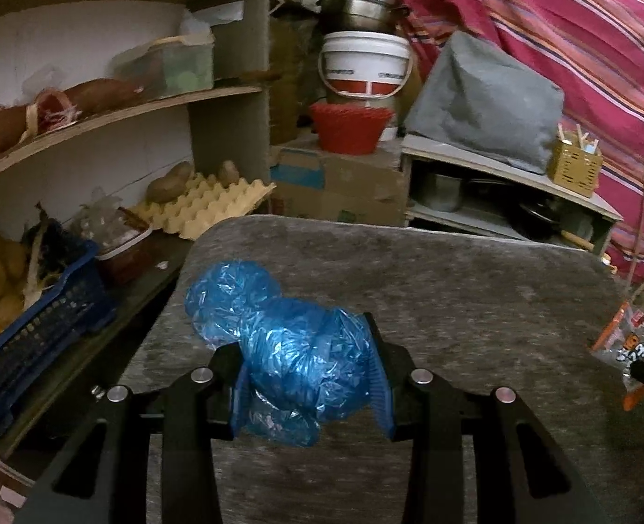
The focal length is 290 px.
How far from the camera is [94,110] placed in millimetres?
281

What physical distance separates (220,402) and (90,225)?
502 millimetres

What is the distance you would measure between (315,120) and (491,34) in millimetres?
793

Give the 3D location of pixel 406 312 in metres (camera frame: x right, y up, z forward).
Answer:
(0.090, -0.055, 0.298)

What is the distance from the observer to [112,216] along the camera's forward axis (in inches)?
16.96

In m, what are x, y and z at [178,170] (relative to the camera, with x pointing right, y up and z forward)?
(-0.380, 0.242, 0.672)

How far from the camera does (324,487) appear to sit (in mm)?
155

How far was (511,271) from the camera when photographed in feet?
1.163

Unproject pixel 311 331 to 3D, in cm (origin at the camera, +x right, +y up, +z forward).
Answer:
(-0.4, -2.4, 9.9)

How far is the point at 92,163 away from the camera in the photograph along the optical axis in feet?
1.501

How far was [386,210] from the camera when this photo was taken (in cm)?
67.0

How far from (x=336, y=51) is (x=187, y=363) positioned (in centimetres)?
93.4

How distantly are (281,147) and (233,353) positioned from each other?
717mm

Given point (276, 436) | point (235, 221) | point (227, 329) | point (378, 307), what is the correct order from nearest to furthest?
point (276, 436) → point (227, 329) → point (378, 307) → point (235, 221)

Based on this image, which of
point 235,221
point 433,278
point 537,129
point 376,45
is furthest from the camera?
point 376,45

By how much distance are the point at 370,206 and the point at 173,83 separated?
0.523 metres

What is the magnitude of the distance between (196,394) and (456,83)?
94.1 cm

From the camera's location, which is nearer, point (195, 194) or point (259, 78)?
point (259, 78)

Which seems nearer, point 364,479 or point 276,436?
point 276,436

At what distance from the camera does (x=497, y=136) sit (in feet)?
2.208

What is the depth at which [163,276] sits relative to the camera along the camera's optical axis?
47.0 cm

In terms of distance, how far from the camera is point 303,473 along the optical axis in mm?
163

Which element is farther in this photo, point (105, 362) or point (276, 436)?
point (105, 362)
